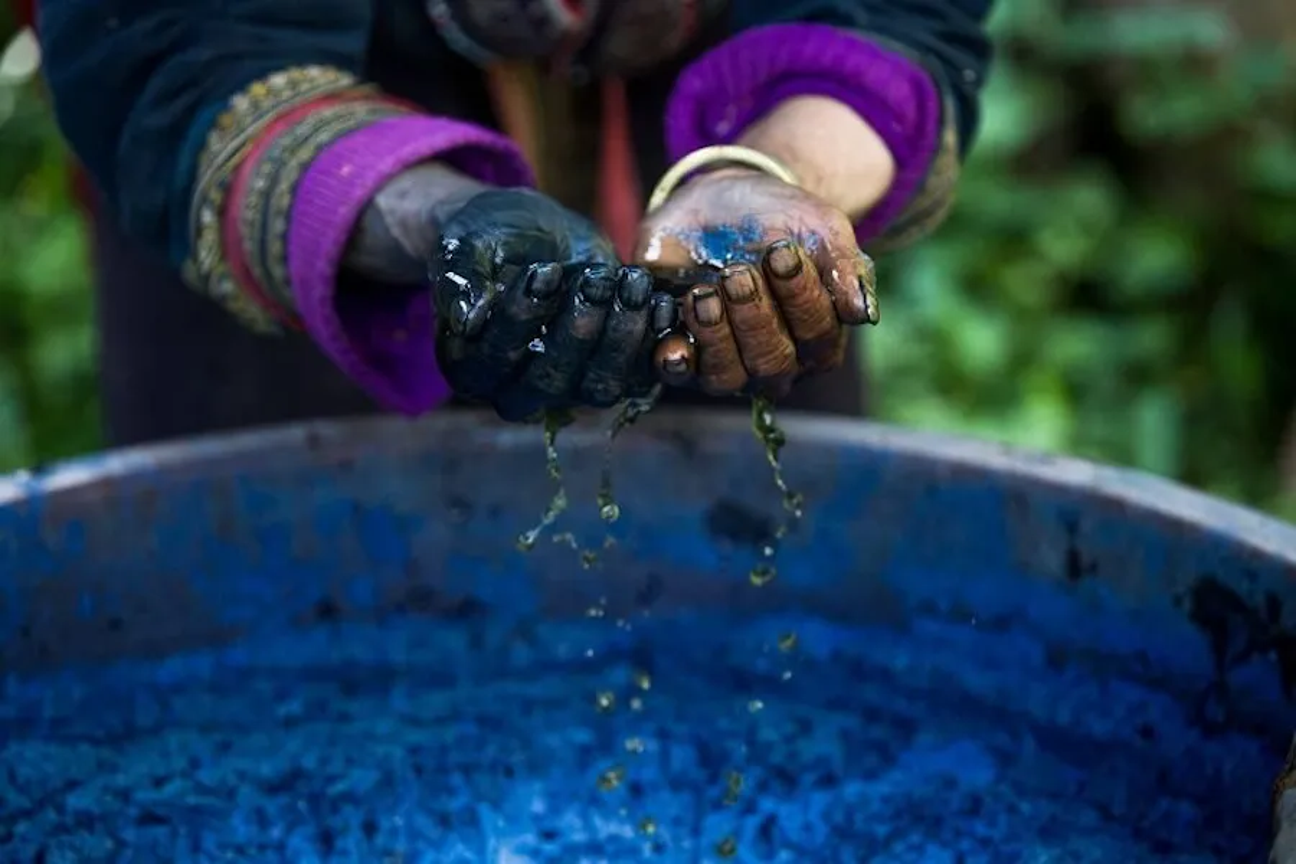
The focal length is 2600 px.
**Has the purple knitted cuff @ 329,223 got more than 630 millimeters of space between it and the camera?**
Yes

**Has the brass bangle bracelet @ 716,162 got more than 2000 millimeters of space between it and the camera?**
No

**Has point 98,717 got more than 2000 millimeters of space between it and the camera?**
No

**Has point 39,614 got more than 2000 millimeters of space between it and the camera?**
No

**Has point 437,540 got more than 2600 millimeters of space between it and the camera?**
No

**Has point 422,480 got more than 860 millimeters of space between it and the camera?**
Yes

